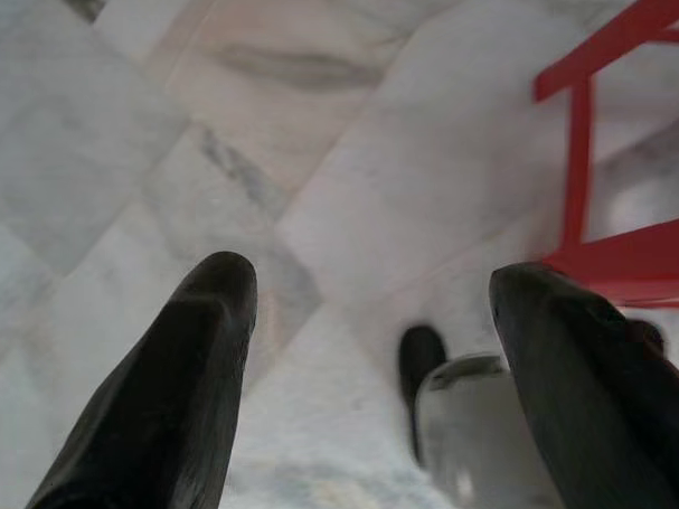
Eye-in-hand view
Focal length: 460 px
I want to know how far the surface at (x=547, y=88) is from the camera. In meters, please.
0.606m.
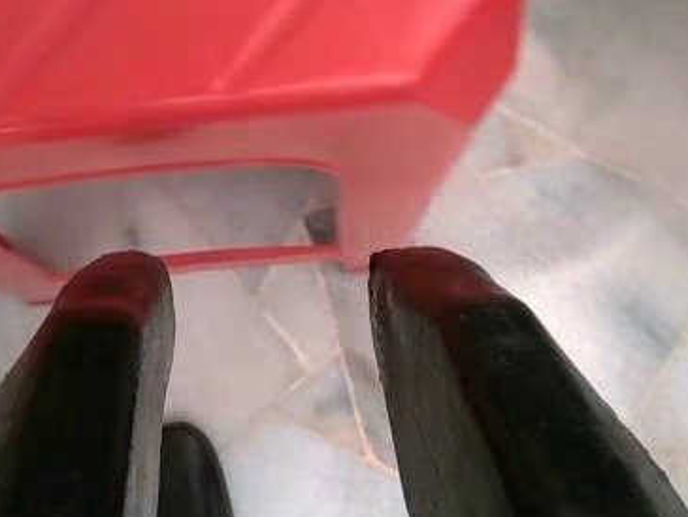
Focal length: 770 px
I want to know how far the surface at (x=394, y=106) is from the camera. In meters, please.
0.209m.
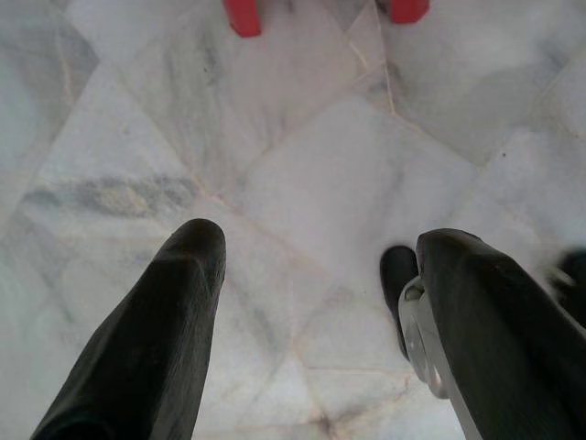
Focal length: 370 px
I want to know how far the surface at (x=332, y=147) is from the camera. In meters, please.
0.635m.
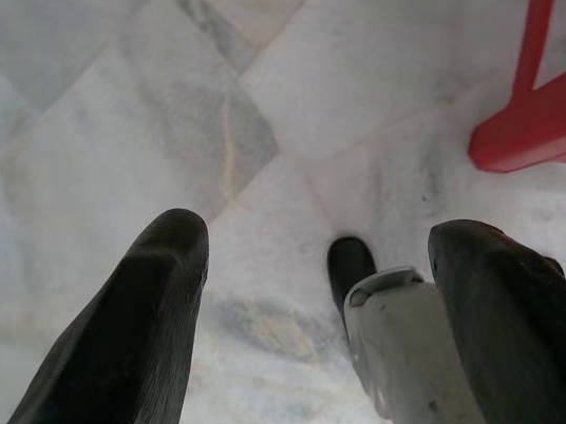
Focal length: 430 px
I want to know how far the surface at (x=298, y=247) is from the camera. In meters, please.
0.638m.
